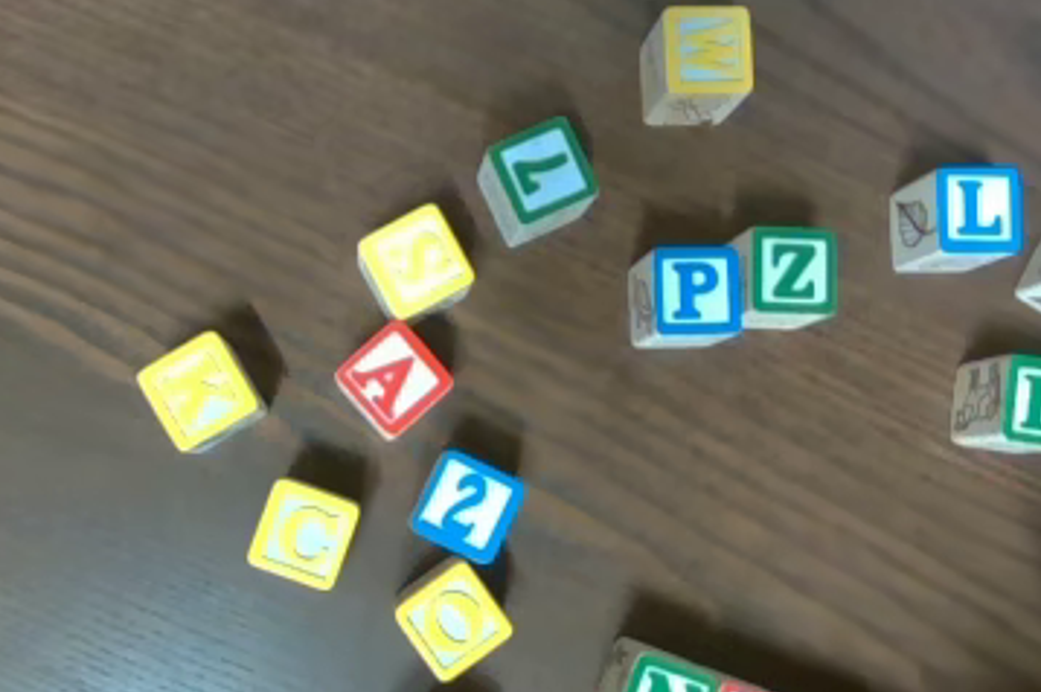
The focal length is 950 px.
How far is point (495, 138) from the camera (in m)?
0.35
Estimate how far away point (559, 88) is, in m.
0.35
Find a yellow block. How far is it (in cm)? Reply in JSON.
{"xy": [196, 385], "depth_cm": 30.9}
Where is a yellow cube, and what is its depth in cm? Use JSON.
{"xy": [449, 614], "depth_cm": 31.2}
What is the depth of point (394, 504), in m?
0.34
